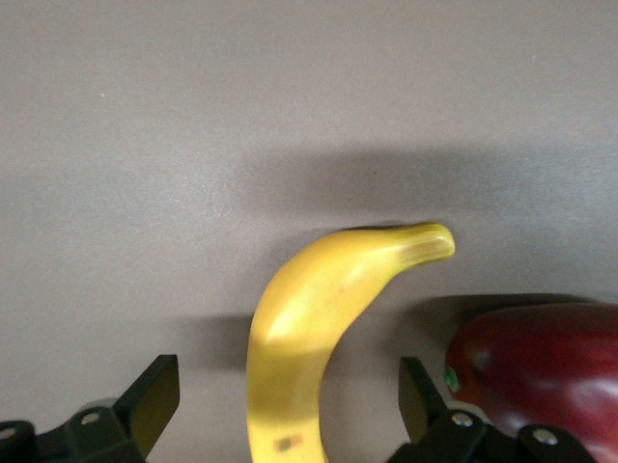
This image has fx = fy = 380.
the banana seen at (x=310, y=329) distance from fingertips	2.9 cm
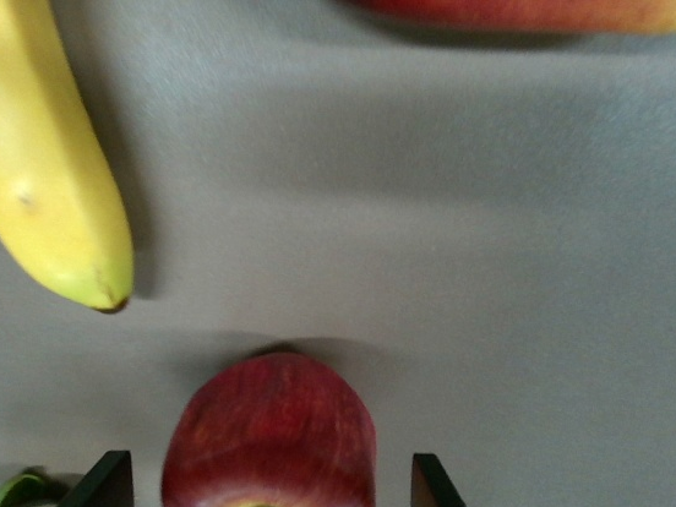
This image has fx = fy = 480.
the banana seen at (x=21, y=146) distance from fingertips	12.7 cm
